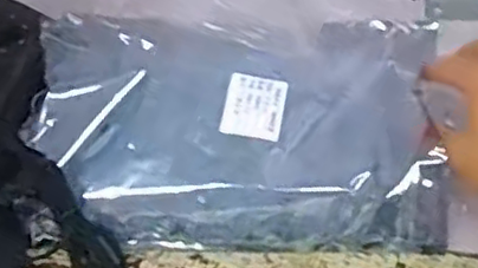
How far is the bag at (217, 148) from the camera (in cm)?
53.4
